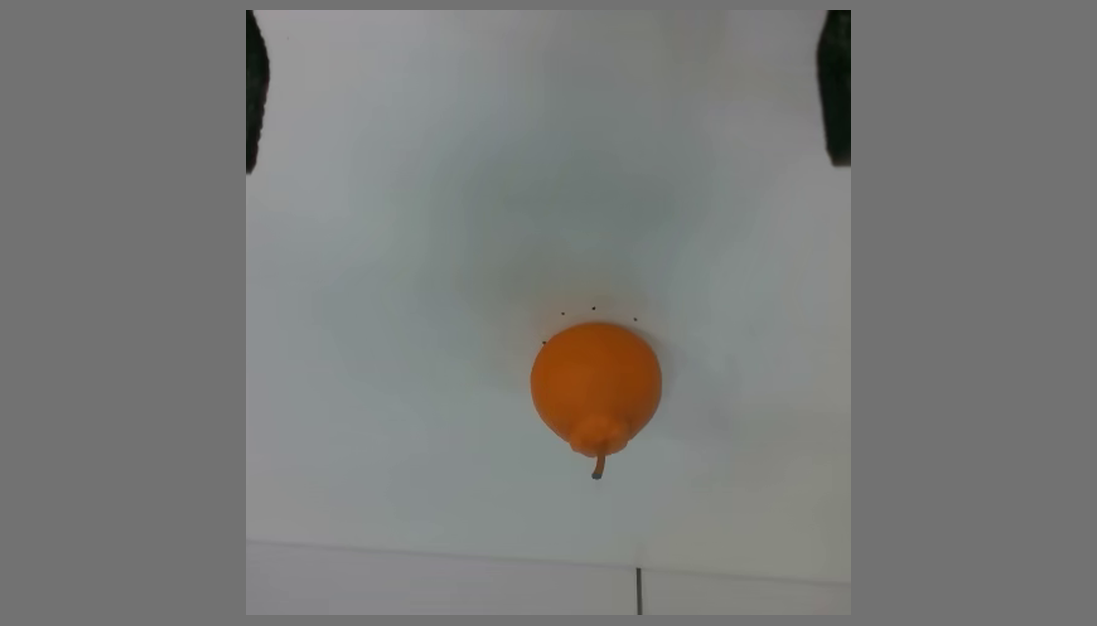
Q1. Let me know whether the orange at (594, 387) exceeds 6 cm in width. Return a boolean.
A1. true

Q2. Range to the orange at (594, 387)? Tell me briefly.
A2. Estimated at 46.3 cm.

